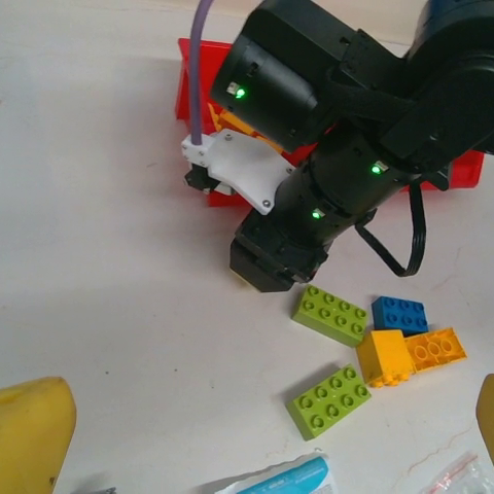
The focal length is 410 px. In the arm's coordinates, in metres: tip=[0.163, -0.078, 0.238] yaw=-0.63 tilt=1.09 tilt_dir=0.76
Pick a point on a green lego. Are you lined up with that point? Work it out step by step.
Green lego: at (330, 400)
Spot straight below the gripper: (170, 482)
Offset right in the image ≈ 0.116 m
Offset up in the image ≈ 0.057 m
Image right, in the arm's axes = (cos(yaw), sin(yaw)) = (cos(-0.63), sin(-0.63)) = (0.808, -0.589)
Image up, in the arm's axes = (-sin(yaw), cos(yaw)) = (0.589, 0.808)
Move = offset right × image right + offset up × image up = 0.116 × (0.808, -0.589) + 0.057 × (0.589, 0.808) = (0.127, -0.022) m
New position = tip + move = (0.163, -0.078) + (0.127, -0.022) = (0.290, -0.100) m
Distance to move = √(0.127² + (-0.022)²) = 0.129 m
Lined up (within 0.02 m)? 0.129 ≥ 0.02, so no
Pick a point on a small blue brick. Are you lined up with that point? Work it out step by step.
Small blue brick: at (392, 313)
Spot straight below the gripper: (170, 482)
Offset right in the image ≈ 0.184 m
Offset up in the image ≈ 0.139 m
Image right, in the arm's axes = (cos(yaw), sin(yaw)) = (cos(-0.63), sin(-0.63)) = (0.808, -0.589)
Image up, in the arm's axes = (-sin(yaw), cos(yaw)) = (0.589, 0.808)
Move = offset right × image right + offset up × image up = 0.184 × (0.808, -0.589) + 0.139 × (0.589, 0.808) = (0.231, 0.004) m
New position = tip + move = (0.163, -0.078) + (0.231, 0.004) = (0.394, -0.074) m
Distance to move = √(0.231² + 0.004²) = 0.231 m
Lined up (within 0.02 m)? 0.231 ≥ 0.02, so no
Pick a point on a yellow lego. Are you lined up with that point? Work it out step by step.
Yellow lego: at (385, 360)
Spot straight below the gripper: (170, 482)
Offset right in the image ≈ 0.163 m
Offset up in the image ≈ 0.090 m
Image right, in the arm's axes = (cos(yaw), sin(yaw)) = (cos(-0.63), sin(-0.63)) = (0.808, -0.589)
Image up, in the arm's axes = (-sin(yaw), cos(yaw)) = (0.589, 0.808)
Move = offset right × image right + offset up × image up = 0.163 × (0.808, -0.589) + 0.090 × (0.589, 0.808) = (0.185, -0.023) m
New position = tip + move = (0.163, -0.078) + (0.185, -0.023) = (0.348, -0.101) m
Distance to move = √(0.185² + (-0.023)²) = 0.186 m
Lined up (within 0.02 m)? 0.186 ≥ 0.02, so no
